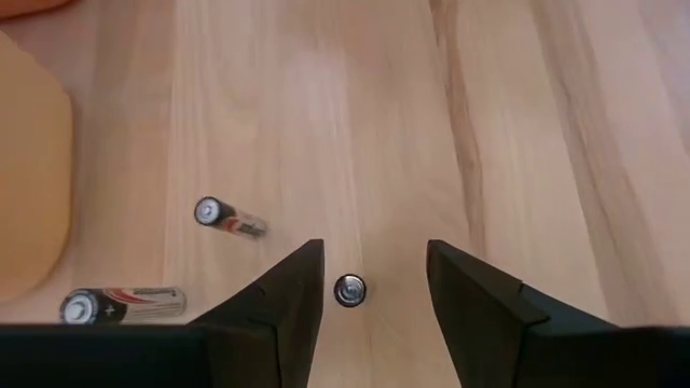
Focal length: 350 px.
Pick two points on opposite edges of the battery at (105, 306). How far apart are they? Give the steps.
Actual size ≈ 4.9 cm
Endpoints: (60, 306), (184, 306)
Apparent size = 184 - 60 = 124 px
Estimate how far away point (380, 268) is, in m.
0.148
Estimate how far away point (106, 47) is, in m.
0.195
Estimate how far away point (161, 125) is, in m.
0.178
